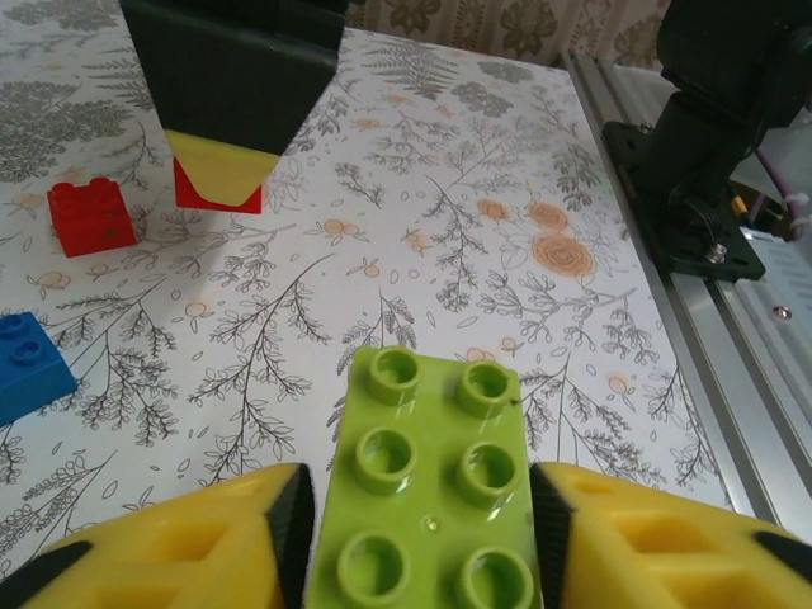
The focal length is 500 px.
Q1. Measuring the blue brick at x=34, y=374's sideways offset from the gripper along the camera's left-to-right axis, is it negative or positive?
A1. negative

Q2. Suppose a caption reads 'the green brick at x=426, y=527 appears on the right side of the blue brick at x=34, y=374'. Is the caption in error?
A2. no

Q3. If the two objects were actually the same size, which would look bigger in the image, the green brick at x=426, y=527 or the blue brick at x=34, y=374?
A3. the green brick

